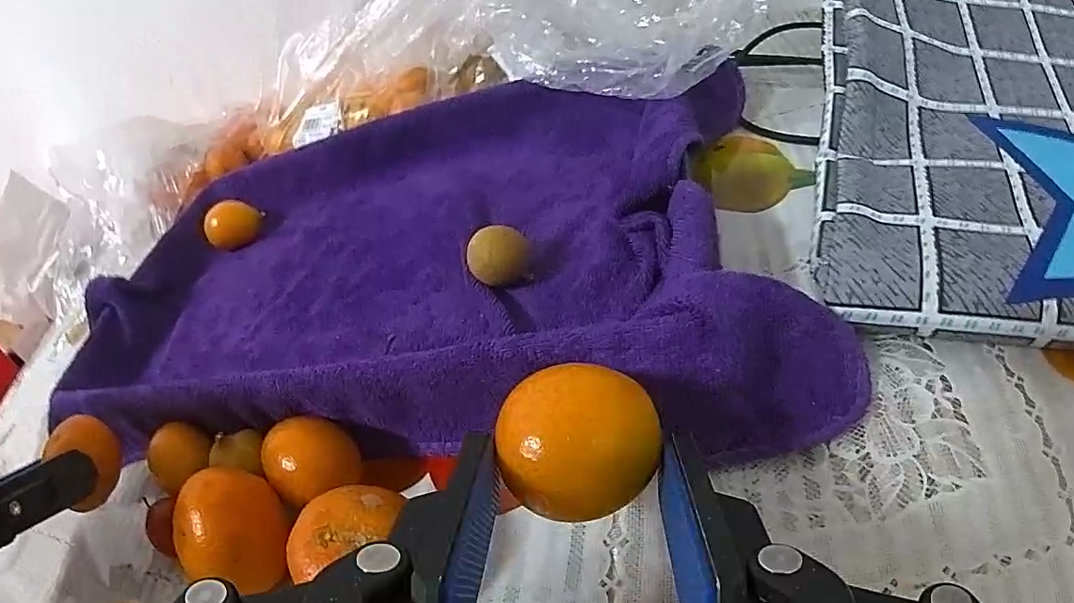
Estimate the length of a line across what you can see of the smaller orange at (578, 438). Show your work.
Actual size ≈ 3.3 cm
Opposite edges: (578, 364), (578, 522)
Size in pixels = 522 - 364 = 158 px
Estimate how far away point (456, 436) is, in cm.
17.1
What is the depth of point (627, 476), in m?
0.11
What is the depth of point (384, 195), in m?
0.32
